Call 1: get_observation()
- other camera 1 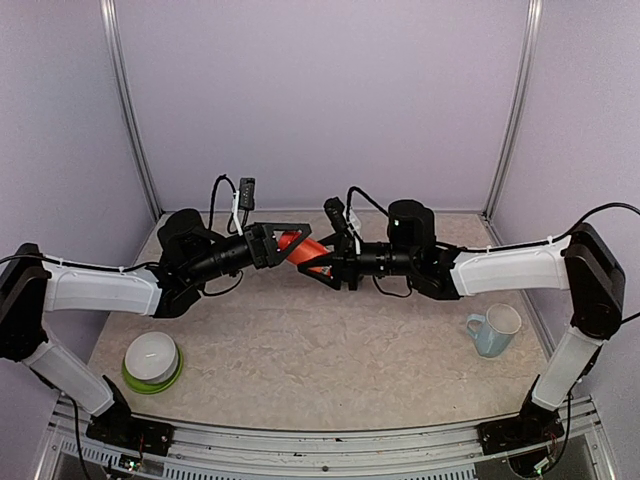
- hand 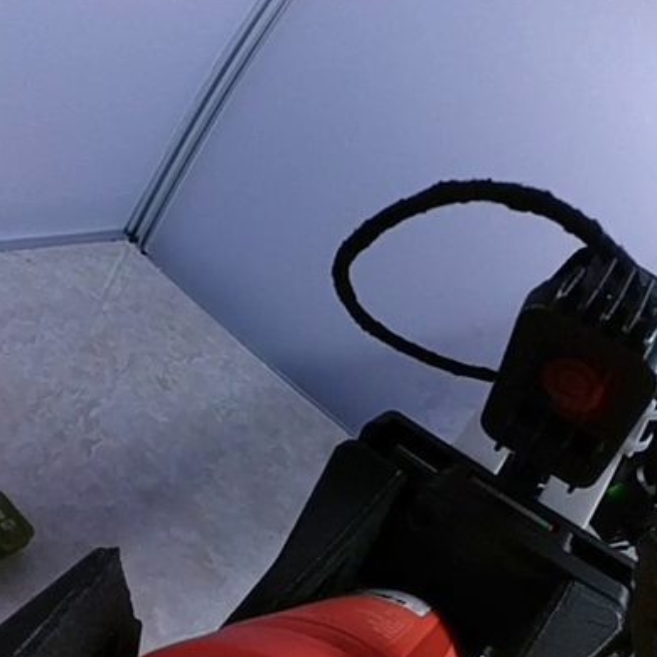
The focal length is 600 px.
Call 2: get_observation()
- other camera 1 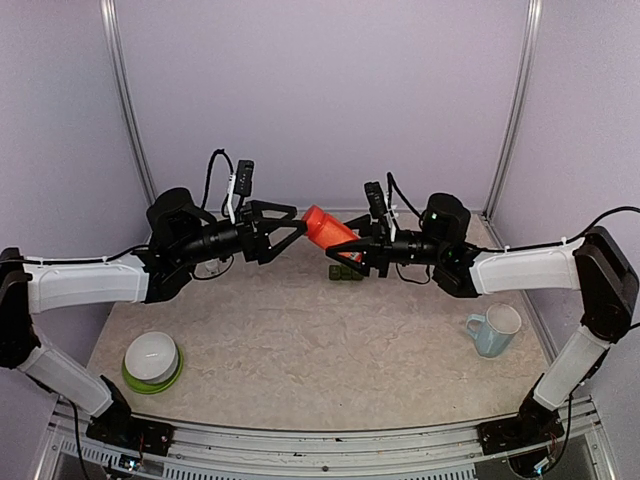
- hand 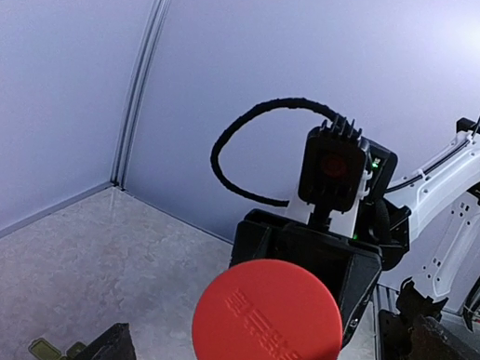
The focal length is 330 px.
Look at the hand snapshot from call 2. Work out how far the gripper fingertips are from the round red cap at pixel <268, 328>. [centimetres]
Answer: 0.7 cm
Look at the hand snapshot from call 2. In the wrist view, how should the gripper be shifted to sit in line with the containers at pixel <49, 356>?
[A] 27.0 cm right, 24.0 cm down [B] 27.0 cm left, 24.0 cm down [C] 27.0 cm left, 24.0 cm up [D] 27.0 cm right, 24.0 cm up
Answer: B
